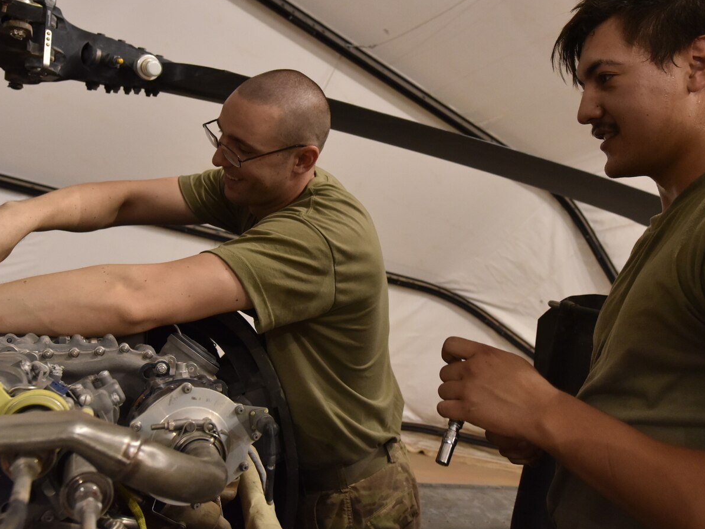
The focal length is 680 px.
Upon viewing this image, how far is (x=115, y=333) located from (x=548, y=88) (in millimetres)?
2418

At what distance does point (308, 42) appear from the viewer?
288 centimetres

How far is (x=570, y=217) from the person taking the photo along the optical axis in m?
3.70

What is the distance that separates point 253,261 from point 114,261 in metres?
2.28

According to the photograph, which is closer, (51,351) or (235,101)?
(51,351)

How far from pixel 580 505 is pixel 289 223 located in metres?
0.68

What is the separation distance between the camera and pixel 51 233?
9.66ft

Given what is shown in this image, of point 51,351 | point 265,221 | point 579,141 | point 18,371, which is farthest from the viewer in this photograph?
point 579,141

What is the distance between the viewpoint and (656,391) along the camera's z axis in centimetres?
75

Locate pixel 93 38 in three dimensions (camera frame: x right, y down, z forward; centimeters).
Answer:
(-58, -51, 154)

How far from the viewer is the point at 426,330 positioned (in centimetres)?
393

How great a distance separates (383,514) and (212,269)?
2.03 ft

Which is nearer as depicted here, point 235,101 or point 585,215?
point 235,101

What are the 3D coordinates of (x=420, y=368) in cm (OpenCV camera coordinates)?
(40, 60, 393)

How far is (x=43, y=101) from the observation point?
2.69 m

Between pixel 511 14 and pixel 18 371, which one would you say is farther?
pixel 511 14

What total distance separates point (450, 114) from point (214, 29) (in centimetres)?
115

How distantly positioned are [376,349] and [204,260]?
452 mm

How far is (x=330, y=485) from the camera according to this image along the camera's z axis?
1.33 m

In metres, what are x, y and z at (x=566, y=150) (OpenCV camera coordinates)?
(1.05, -0.56, 3.25)

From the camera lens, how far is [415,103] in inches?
124

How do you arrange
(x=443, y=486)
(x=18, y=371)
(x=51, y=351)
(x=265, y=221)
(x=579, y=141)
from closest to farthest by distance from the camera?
1. (x=18, y=371)
2. (x=51, y=351)
3. (x=265, y=221)
4. (x=443, y=486)
5. (x=579, y=141)

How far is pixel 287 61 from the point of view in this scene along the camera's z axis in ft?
9.49
